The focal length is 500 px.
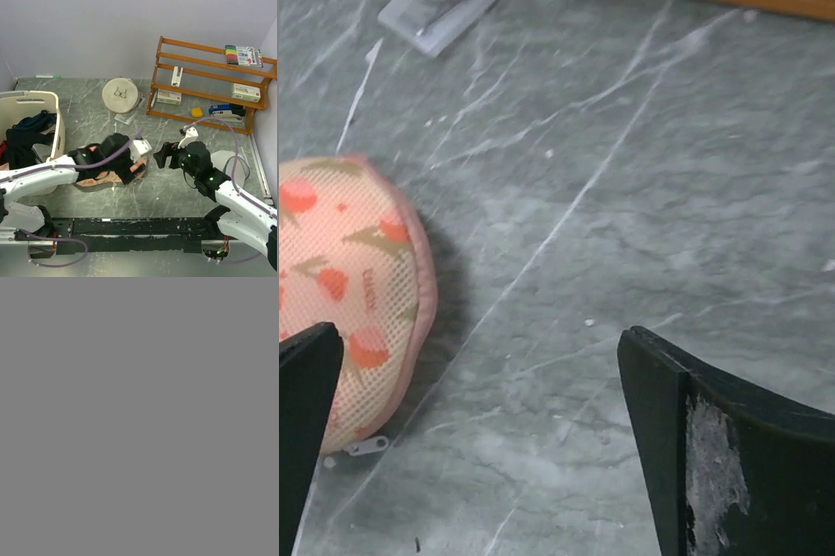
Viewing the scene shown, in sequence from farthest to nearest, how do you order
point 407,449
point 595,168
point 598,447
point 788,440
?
point 595,168 → point 407,449 → point 598,447 → point 788,440

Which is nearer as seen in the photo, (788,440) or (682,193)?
(788,440)

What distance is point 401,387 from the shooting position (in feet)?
0.84

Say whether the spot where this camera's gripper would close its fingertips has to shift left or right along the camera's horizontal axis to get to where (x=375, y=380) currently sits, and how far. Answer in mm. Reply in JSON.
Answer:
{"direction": "left", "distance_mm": 70}

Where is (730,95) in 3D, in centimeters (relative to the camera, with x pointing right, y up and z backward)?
(9.6, 10.2, -29.3)

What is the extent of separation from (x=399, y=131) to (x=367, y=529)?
253 millimetres

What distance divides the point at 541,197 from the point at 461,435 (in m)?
0.14

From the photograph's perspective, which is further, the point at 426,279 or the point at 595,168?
the point at 595,168

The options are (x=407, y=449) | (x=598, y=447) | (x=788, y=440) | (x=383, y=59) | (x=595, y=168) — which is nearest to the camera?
(x=788, y=440)

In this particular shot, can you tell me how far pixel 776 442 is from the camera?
7.0cm

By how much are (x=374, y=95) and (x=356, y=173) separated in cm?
11.3

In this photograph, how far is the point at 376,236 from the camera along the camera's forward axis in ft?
0.86

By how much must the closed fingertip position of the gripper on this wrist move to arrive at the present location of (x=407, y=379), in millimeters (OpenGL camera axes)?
(-56, -36, -112)

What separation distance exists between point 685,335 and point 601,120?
137 mm

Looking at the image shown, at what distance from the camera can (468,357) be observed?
0.28 metres

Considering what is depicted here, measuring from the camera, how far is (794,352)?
0.807ft

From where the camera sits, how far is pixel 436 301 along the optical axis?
26.5cm

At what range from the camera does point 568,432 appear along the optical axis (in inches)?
10.10

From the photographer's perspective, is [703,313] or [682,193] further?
[682,193]

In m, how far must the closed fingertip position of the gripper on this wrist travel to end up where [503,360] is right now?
0.13

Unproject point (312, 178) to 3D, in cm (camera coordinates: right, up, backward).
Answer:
(-14.4, 5.8, -27.9)

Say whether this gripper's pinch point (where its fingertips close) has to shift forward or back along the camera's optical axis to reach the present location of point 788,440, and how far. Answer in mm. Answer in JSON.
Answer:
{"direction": "back", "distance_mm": 80}

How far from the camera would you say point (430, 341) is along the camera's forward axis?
0.945 feet

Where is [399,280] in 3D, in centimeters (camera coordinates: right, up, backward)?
(-8.4, -0.2, -26.0)

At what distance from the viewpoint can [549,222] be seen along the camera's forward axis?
29.4cm

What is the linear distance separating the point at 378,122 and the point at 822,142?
0.912 feet

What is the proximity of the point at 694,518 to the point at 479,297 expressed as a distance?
208 mm
